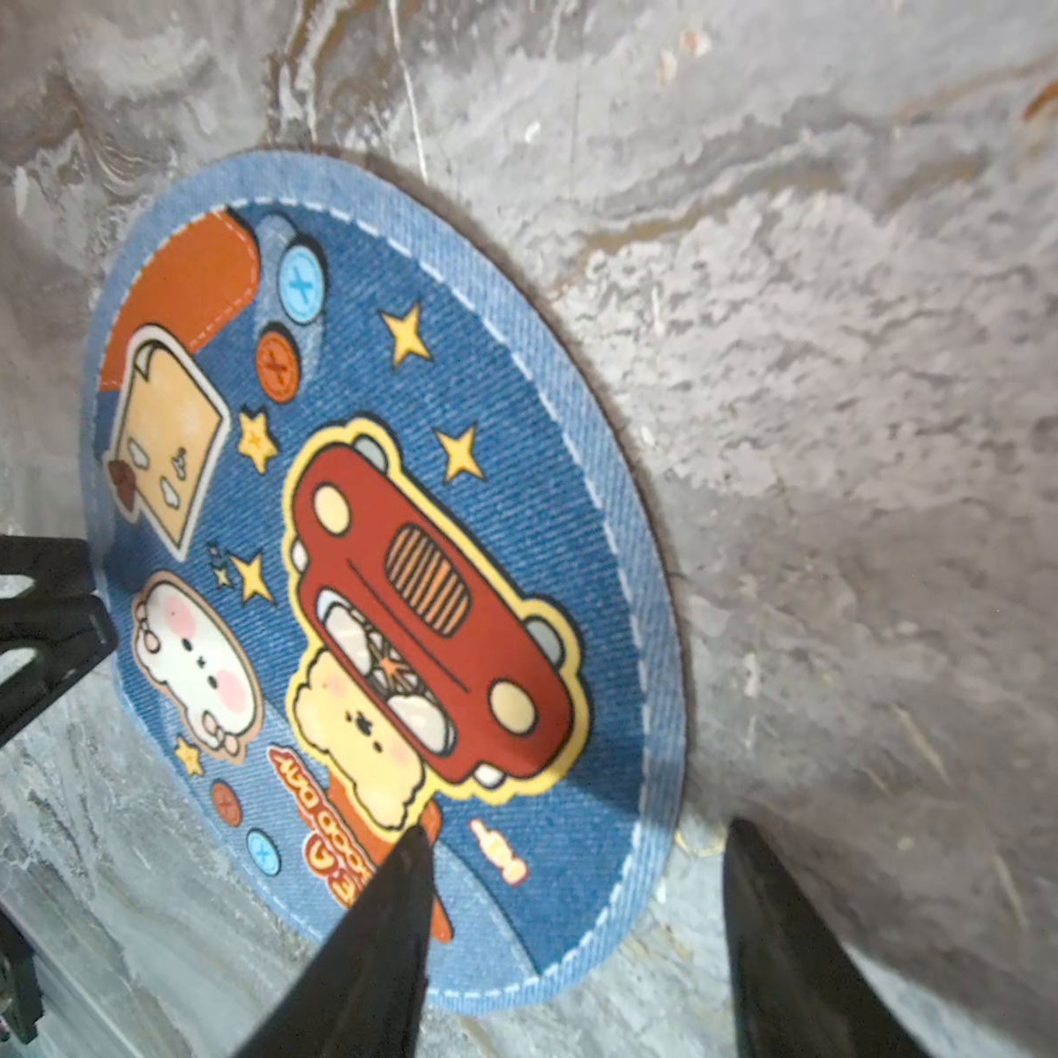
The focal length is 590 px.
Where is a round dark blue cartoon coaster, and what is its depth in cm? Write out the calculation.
Position in the image: (384, 592)
Opposite edges: (138, 223), (622, 935)
Size in pixels = √((622 - 138)² + (935 - 223)²) = 861 px
Physical size ≈ 17.6 cm
Distance = focal length · physical size / size in pixels = 590 · 17.6 / 861 = 12.1 cm
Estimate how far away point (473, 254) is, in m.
0.095
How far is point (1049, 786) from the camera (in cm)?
7.3
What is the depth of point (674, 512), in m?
0.089
